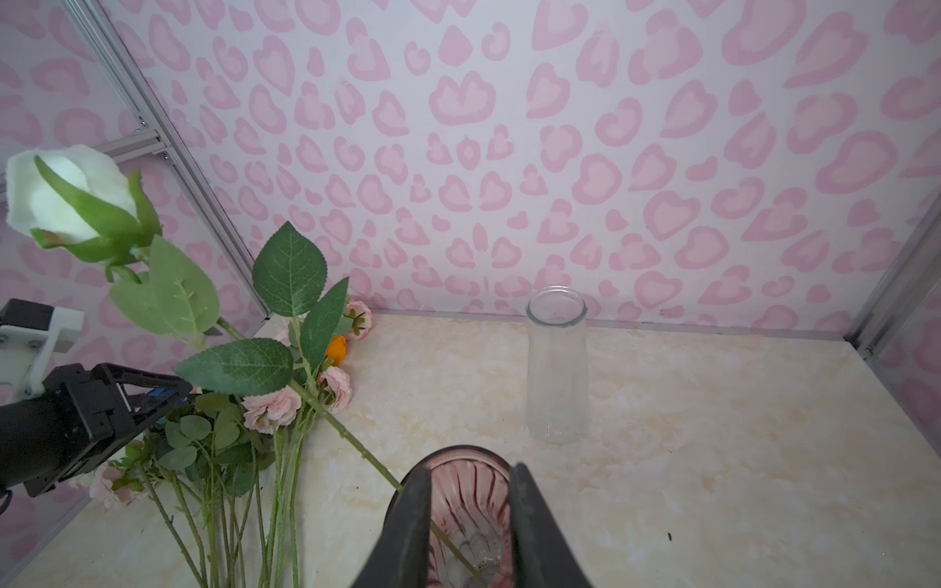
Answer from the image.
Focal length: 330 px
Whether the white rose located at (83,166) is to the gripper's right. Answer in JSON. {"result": false}
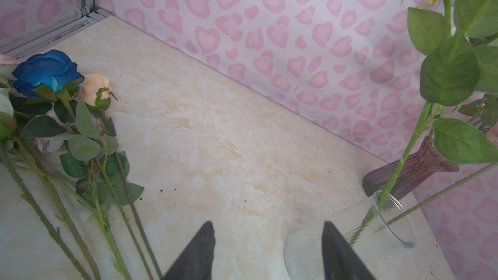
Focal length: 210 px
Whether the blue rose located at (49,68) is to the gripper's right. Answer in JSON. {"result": false}
